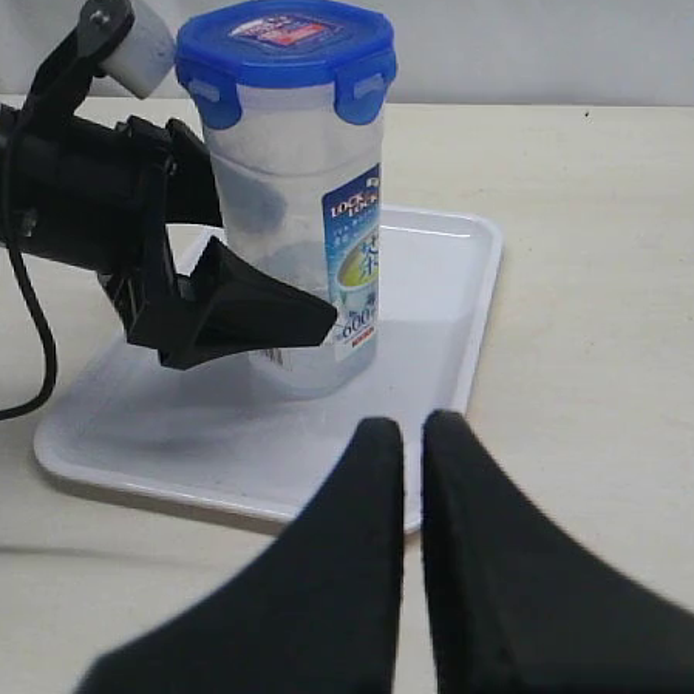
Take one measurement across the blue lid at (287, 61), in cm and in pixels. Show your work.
Physical span ≈ 8.0 cm
Opposite edges: (176, 65), (394, 58)
Apparent span = sqrt((394 - 176)^2 + (65 - 58)^2) = 218 px
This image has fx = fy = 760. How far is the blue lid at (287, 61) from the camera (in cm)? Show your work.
Depth = focal length * physical span / apparent span = 760 * 8.0 / 218 = 27.9 cm
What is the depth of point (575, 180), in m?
0.60
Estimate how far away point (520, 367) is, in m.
0.42
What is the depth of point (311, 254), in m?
0.32
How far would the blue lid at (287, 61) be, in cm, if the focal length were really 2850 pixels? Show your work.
Depth = focal length * physical span / apparent span = 2850 * 8.0 / 218 = 104.6 cm
